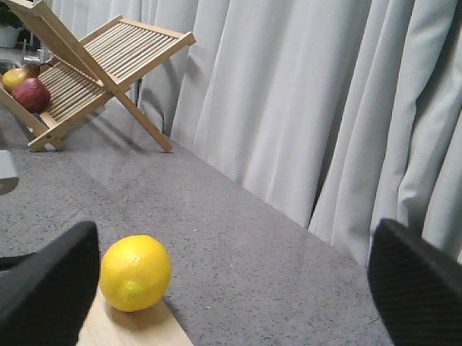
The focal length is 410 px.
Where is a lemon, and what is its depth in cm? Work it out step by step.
Location: (136, 269)
Edge pixels: (135, 235), (135, 310)
Size in pixels = 310 − 235 = 75 px
Physical size ≈ 6.5 cm
Depth = focal length × physical size ÷ size in pixels = 410 × 6.5 ÷ 75 = 35.5 cm
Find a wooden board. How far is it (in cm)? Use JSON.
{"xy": [151, 327], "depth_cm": 36.5}
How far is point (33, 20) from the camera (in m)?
0.820
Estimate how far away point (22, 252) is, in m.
0.465
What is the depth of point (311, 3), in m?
0.681
